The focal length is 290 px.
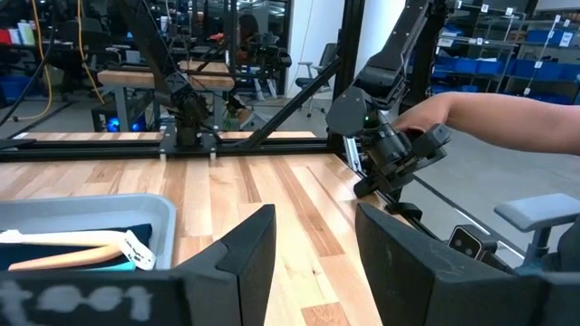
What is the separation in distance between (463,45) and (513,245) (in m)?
3.78

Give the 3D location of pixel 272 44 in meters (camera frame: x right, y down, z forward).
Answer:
(-0.130, -0.807, 1.952)

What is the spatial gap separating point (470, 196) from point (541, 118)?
2321 millimetres

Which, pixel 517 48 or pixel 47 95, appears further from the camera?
pixel 517 48

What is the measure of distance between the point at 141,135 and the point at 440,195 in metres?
2.31

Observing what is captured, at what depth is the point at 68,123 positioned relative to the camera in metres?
3.04

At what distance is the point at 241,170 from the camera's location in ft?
2.09

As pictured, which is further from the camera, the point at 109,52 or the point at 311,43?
the point at 311,43

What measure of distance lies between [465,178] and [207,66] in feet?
8.33

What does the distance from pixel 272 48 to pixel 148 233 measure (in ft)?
5.58

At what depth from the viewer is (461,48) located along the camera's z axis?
4.53 m

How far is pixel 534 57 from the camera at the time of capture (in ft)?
14.17

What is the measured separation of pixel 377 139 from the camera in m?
0.45

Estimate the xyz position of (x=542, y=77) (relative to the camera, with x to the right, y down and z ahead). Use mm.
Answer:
(3754, -1323, 4346)

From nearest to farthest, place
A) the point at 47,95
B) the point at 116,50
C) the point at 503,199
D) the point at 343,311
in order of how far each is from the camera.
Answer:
the point at 343,311, the point at 503,199, the point at 116,50, the point at 47,95

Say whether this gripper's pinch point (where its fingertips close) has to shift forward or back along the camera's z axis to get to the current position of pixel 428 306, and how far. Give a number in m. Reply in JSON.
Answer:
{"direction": "back", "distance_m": 0.048}

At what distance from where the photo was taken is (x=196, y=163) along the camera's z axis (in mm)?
654

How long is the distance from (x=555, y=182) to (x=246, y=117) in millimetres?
3241

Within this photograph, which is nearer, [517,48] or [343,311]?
[343,311]

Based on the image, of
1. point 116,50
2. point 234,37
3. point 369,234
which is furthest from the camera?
point 116,50

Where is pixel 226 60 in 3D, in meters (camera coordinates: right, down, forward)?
(-0.469, -0.752, 2.085)

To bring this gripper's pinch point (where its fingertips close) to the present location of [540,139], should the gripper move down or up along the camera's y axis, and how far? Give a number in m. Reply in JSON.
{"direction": "up", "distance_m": 0.061}

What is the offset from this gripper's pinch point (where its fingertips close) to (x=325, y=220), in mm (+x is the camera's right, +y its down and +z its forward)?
(46, 71, 373)

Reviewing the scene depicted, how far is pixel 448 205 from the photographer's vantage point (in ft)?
7.62

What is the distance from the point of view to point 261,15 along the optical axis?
3621mm

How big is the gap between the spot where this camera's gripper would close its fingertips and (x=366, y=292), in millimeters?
285

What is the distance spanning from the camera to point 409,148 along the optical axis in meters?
0.44
